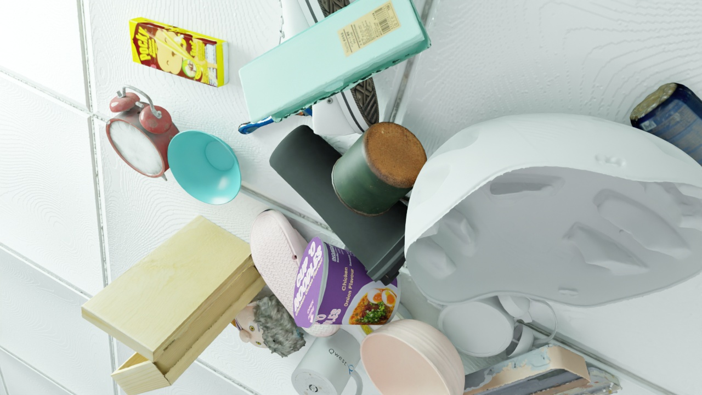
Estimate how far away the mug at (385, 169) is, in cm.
57.2
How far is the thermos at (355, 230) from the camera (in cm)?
65.1
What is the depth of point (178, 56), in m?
0.680
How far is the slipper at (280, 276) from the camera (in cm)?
78.7
